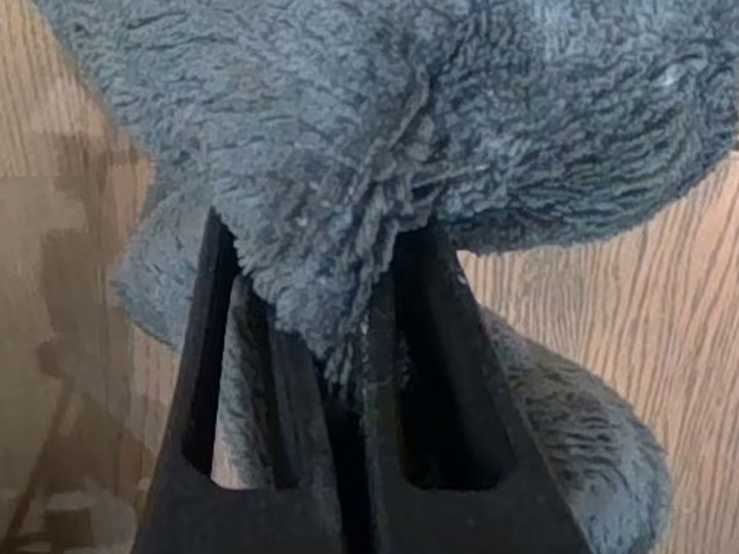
From the viewpoint of this photo, the spot at (57, 167) is forty-seven centimetres away.
From the viewpoint of this photo, the spot at (692, 292) is fifty centimetres away.
From the viewpoint of this photo, the spot at (590, 264) is fifty centimetres away.
